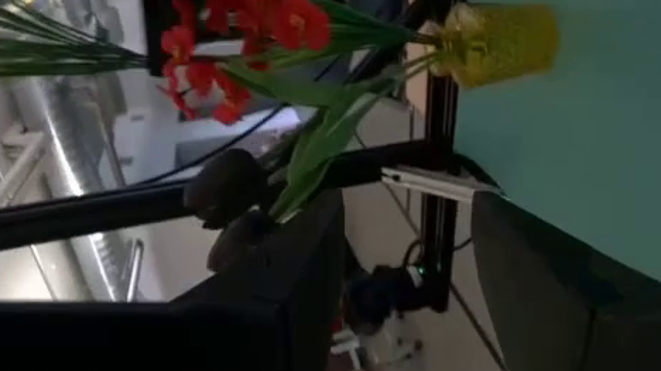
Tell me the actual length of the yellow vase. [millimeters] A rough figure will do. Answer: Approximately 97 millimetres.
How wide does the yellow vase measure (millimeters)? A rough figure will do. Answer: Approximately 63 millimetres.
